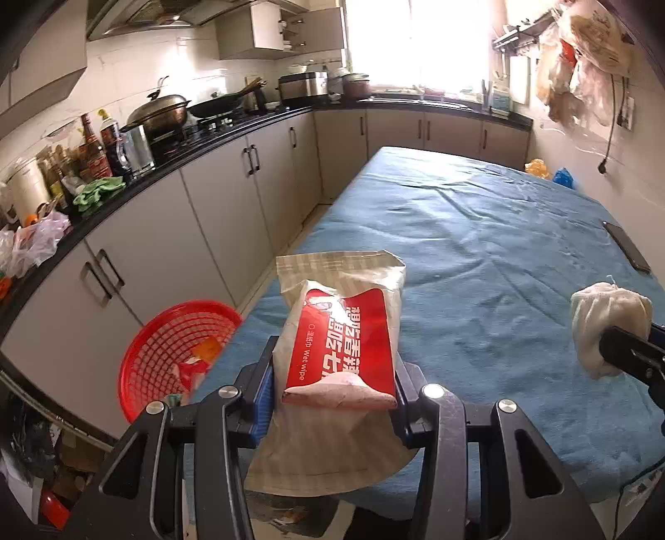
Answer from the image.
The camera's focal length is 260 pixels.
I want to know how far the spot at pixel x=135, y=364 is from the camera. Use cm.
Approx. 27.0 cm.
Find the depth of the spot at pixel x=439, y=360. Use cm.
Approx. 17.4 cm.
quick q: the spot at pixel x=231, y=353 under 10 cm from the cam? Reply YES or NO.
NO.
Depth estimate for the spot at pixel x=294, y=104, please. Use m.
Approx. 1.433 m.
